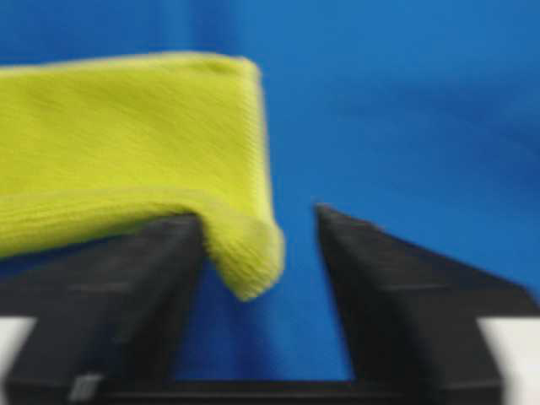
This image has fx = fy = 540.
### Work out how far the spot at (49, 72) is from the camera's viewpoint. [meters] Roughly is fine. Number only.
0.18

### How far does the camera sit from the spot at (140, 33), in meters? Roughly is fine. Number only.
0.19

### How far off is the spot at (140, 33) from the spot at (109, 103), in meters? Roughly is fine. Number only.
0.03

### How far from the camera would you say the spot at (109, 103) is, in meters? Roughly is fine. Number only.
0.18

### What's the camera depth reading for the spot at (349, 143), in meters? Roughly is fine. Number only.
0.18

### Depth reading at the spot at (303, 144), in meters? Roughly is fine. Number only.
0.18

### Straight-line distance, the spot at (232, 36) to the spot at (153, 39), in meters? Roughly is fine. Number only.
0.03

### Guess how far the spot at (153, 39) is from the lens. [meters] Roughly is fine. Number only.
0.19

